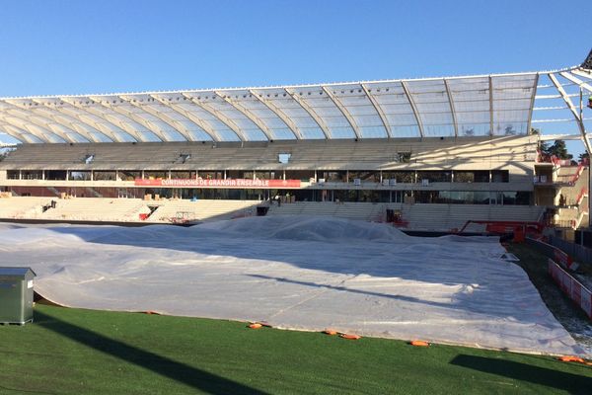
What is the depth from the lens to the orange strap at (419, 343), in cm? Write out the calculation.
Edges: (409, 342), (429, 343)
True span parallel to the image plane: about 30.6 cm
Span in the image = sqrt((429 - 409)^2 + (343 - 342)^2) = 20 px
Focal length: about 540 px
Depth = focal length * true span / span in the image = 540 * 30.6 / 20 = 826.2 cm
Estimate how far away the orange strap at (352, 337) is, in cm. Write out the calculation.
Edges: (339, 335), (361, 338)
True span parallel to the image plane: about 33.9 cm
Span in the image = sqrt((361 - 339)^2 + (338 - 335)^2) = 22 px
Depth = focal length * true span / span in the image = 540 * 33.9 / 22 = 832.1 cm
